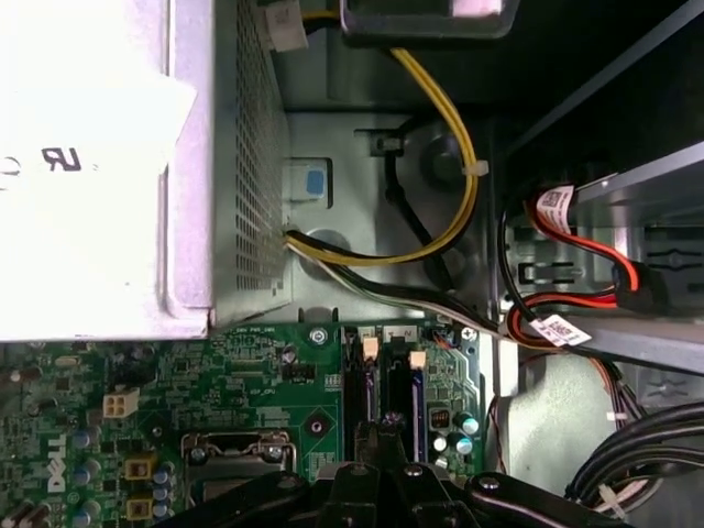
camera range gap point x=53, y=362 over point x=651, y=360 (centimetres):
8.9
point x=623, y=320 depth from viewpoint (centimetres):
13.9
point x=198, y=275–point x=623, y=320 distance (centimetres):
13.3
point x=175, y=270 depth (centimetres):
7.0
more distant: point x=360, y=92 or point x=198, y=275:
point x=360, y=92
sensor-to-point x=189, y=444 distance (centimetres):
20.3
